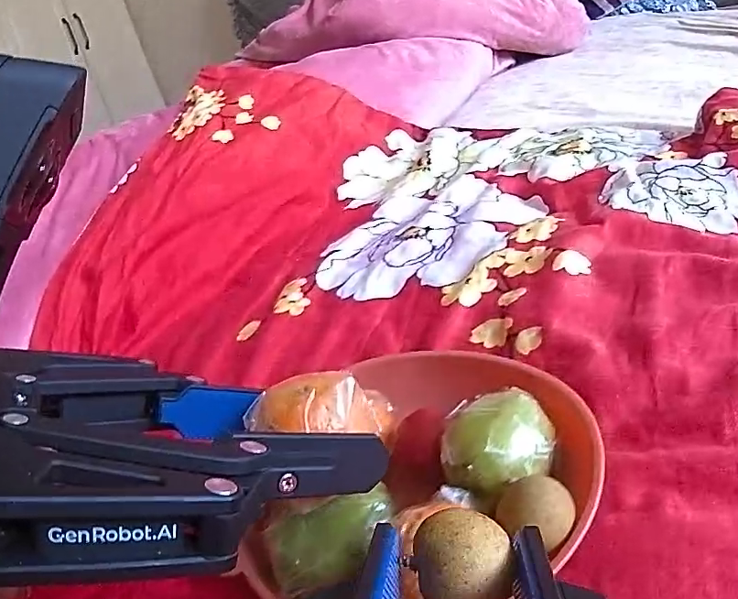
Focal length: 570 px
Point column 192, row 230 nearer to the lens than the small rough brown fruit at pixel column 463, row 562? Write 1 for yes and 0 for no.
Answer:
0
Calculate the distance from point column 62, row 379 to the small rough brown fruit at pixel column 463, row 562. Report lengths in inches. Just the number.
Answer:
5.1
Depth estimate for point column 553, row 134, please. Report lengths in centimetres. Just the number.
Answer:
51.8
